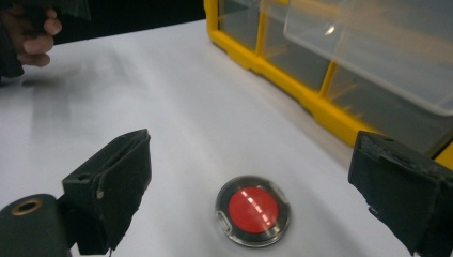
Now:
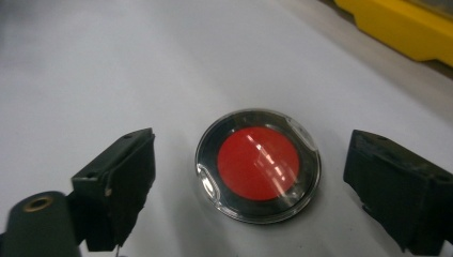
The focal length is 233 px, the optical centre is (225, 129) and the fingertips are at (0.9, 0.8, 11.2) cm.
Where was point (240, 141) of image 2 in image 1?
[242, 196]
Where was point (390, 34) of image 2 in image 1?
[334, 128]
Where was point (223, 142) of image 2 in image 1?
[232, 196]
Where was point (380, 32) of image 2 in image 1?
[328, 126]
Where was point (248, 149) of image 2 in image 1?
[247, 201]
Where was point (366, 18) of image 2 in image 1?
[320, 116]
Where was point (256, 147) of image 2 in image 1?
[252, 200]
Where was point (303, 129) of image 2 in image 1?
[280, 189]
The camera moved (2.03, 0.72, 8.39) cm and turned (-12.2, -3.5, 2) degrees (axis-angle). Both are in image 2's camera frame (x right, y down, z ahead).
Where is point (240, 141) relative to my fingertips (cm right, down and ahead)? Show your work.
In image 1: (242, 196)
Lens distortion: small
With the camera's turn undone = (242, 196) rotated by (12.2, 3.5, -2) degrees = (257, 144)
Parallax in x = 257 - 240 = 17 px
Pixels from centre = 257 - 225 = 32 px
Depth = (focal length * move right - pixels from centre * move ahead) / parallax = (233 * 2.03 - 32 * 8.39) / 17 = (472.99 - 268.48) / 17 = 204.51 / 17 = 12.0 cm
Right of the camera = (x - centre x) * depth / focal length = (240 - 225) * 12.0 / 233 = 0.8 cm
Down from the camera = (y - centre y) * depth / focal length = (141 - 129) * 12.0 / 233 = 0.6 cm
Offset = (right, down, depth) - fingertips = (0.8, 0.6, 12.0) - (0.9, 0.8, 11.2) = (-0.1, -0.2, 0.8) cm
Would the fingertips close on that exact spot? maybe
